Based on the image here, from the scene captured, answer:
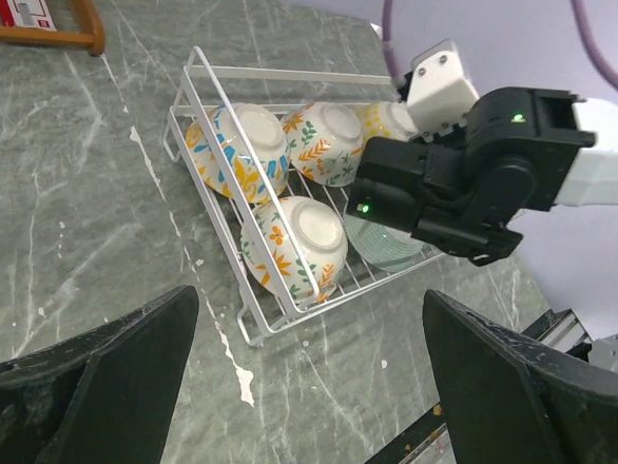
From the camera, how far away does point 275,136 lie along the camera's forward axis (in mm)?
430

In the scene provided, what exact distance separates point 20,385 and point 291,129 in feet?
1.506

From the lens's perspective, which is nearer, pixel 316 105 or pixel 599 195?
pixel 599 195

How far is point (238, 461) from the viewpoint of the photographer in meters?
0.352

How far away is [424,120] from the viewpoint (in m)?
0.374

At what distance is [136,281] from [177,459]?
159 millimetres

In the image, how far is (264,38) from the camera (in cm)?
67.6

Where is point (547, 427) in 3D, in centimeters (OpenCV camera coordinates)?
(4.0, 3.3, 6.7)

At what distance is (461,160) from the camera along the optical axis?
1.044 ft

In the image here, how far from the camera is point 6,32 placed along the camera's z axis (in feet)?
1.347

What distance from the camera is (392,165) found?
319 mm

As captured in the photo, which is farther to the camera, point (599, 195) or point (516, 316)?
point (516, 316)

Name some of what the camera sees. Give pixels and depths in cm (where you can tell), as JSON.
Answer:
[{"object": "pale teal bowl", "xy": [382, 246], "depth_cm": 46.7}, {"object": "white wire dish rack", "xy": [252, 323]}]

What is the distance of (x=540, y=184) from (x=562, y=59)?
0.564 meters

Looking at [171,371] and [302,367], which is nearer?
[171,371]

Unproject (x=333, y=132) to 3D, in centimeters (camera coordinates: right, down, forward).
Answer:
(2.9, -11.6, 48.4)

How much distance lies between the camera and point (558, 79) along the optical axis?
0.702 meters

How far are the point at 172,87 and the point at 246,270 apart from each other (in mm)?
271
